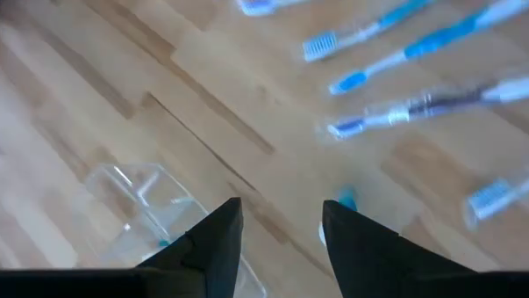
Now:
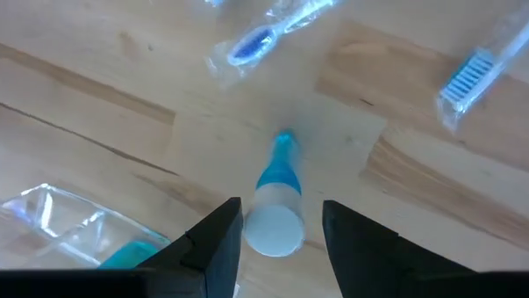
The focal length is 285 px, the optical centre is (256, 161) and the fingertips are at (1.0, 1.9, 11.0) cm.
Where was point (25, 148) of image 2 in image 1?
[158, 134]
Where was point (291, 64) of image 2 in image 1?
[369, 146]
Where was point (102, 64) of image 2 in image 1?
[238, 100]
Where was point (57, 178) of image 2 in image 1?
[170, 163]
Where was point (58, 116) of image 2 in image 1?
[192, 122]
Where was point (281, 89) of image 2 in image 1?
[356, 159]
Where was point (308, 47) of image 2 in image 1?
[383, 139]
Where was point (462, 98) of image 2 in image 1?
[483, 207]
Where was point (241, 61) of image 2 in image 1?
[337, 133]
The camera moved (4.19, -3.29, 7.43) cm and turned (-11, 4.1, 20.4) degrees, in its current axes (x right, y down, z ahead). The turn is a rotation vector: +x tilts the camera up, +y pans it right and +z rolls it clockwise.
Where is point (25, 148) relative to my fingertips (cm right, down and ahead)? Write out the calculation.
In image 1: (158, 134)
Lens distortion: small
Without the rotation = (158, 134) rotated by (11, -4.1, -20.4) degrees = (119, 119)
Parallax in x = 119 − 25 = 94 px
Pixels from centre = 119 − 256 = -137 px
Depth = (focal length × move right − pixels from centre × move ahead) ÷ parallax = (285 × 4.19 − (-137) × 7.43) ÷ 94 = (1194.15 − (-1017.91)) ÷ 94 = 2212.06 ÷ 94 = 23.5 cm
Right of the camera ≈ -19.4 cm
Down from the camera ≈ -1.1 cm
From the fingertips = (right, down, depth) − fingertips = (-19.4, -1.1, 23.5) − (1.0, 1.9, 11.0) = (-20.4, -3.0, 12.5) cm
Between the fingers? no
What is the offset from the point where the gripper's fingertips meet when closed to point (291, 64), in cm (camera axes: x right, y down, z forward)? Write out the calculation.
In image 1: (369, 146)
Lens distortion: small
Without the rotation = (369, 146) rotated by (11, -4.1, -20.4) degrees = (328, 56)
Parallax in x = 328 − 291 = 37 px
Pixels from centre = 328 − 256 = 72 px
Depth = (focal length × move right − pixels from centre × move ahead) ÷ parallax = (285 × 4.19 − 72 × 7.43) ÷ 37 = (1194.15 − 534.96) ÷ 37 = 659.19 ÷ 37 = 17.8 cm
Right of the camera = (x − centre x) × depth ÷ focal length = (291 − 256) × 17.8 ÷ 285 = 2.2 cm
Down from the camera = (y − centre y) × depth ÷ focal length = (64 − 161) × 17.8 ÷ 285 = -6.1 cm
From the fingertips = (right, down, depth) − fingertips = (2.2, -6.1, 17.8) − (1.0, 1.9, 11.0) = (1.2, -8.0, 6.8) cm
Between the fingers? no
